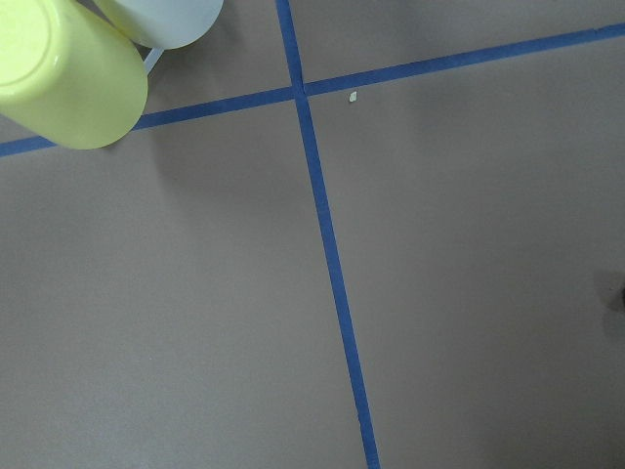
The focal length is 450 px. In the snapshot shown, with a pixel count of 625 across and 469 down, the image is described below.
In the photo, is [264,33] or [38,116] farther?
[264,33]

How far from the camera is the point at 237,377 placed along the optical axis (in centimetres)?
35.2

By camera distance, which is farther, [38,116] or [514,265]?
[514,265]

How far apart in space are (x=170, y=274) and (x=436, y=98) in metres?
0.24

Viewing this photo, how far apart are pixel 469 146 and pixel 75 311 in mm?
325

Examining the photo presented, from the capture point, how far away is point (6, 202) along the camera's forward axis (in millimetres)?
338

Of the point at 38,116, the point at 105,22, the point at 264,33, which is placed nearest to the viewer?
the point at 38,116

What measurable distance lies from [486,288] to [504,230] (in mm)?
48

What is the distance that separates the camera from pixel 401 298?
0.35 metres

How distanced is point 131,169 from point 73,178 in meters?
0.04

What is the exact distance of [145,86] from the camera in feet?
0.86

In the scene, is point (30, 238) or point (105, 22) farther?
point (30, 238)

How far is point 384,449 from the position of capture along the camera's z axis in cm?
36.0

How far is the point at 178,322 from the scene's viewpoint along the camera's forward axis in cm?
34.8

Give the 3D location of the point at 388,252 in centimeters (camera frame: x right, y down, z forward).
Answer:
(5.8, 1.2, 35.0)

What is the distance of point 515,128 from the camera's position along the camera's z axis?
13.69 inches

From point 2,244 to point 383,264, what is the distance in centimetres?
28.8

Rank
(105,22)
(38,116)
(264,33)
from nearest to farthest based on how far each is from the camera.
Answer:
(38,116), (105,22), (264,33)

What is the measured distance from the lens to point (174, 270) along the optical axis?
345 mm

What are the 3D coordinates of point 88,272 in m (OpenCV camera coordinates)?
(-0.170, 0.026, 0.343)

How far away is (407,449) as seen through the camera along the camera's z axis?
36.1 centimetres

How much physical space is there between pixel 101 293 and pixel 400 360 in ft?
0.77

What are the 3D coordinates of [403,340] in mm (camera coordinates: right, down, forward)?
(71, 81, 355)
